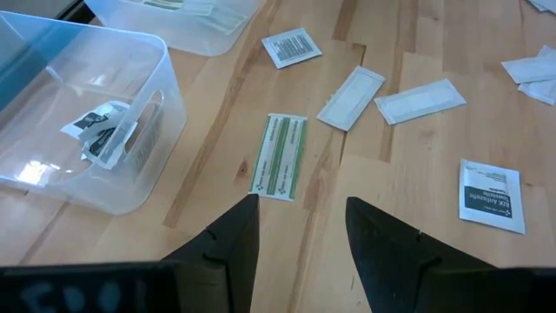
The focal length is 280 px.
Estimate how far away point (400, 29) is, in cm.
34.6
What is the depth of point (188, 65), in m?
0.324
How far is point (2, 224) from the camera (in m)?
0.237
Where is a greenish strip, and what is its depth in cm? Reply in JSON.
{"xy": [276, 160], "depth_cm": 26.0}
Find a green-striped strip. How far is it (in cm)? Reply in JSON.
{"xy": [269, 116], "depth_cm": 28.5}
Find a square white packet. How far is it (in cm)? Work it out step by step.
Pixel: (491, 207)
Endpoints: (460, 189), (521, 202)
Apparent size = √((521 - 460)² + (202 - 189)²) = 62 px
Actual size ≈ 4.9 cm
Distance from the camera = focal length · actual size / apparent size = 280 · 4.9 / 62 = 22.1 cm
